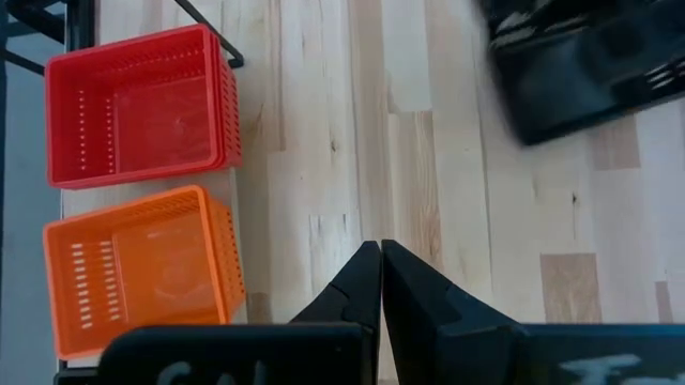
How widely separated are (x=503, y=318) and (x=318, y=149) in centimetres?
31.8

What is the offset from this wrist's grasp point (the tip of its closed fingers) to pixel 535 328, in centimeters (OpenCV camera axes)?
(0.9, -0.5, -7.4)

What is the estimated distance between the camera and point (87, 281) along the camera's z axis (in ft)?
0.995

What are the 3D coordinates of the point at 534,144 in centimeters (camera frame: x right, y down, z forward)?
(17.8, -4.8, 32.5)

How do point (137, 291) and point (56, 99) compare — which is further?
point (137, 291)

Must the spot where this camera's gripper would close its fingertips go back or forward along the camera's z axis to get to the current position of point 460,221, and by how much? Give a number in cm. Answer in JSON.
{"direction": "forward", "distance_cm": 22.4}

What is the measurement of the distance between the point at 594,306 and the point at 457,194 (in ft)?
0.506

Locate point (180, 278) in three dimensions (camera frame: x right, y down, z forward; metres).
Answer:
(-0.160, 0.080, 0.334)

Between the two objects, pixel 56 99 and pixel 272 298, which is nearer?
pixel 56 99

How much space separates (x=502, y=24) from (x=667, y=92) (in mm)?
155

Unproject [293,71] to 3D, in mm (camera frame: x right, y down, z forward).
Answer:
(-57, -137, 378)

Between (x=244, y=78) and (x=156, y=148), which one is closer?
(x=156, y=148)

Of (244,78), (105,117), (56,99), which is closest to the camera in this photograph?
(56,99)

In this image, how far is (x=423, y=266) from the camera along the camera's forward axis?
85mm

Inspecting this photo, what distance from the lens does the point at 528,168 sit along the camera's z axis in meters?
0.325

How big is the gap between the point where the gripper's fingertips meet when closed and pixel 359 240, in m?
0.243

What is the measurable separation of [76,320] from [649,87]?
0.532m

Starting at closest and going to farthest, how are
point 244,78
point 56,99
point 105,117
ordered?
point 56,99
point 105,117
point 244,78

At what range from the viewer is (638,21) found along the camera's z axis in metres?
0.309

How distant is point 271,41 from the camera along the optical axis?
386 mm

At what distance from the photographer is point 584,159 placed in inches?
12.43

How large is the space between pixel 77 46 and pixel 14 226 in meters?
1.496

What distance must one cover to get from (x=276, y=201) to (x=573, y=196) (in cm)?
28.8

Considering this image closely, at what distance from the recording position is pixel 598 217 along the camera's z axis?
0.310 metres

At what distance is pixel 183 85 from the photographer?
0.337 m

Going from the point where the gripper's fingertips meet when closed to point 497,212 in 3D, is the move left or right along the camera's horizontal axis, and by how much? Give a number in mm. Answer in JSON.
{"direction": "right", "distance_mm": 133}

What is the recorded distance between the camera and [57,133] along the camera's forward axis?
0.282 metres
